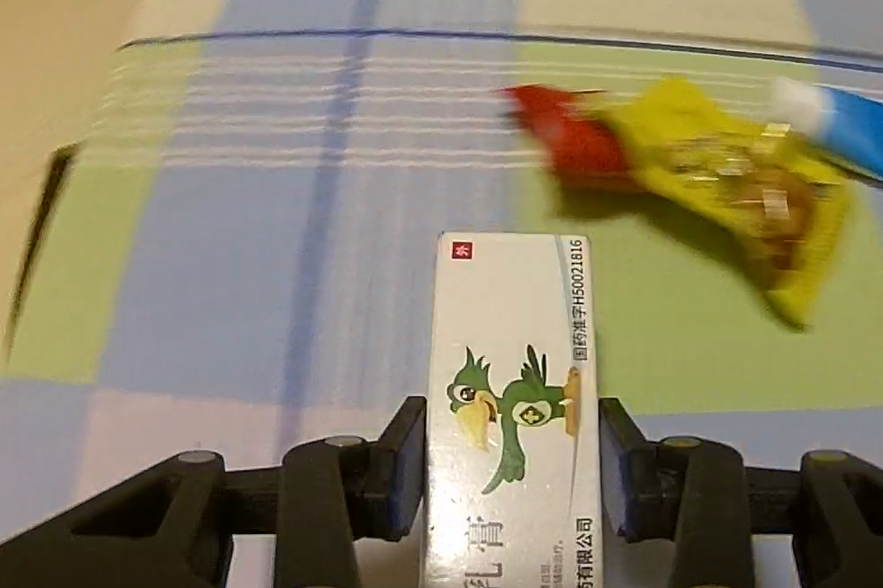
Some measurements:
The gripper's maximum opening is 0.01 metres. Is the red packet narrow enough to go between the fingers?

no

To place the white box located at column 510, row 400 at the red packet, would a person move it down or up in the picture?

up

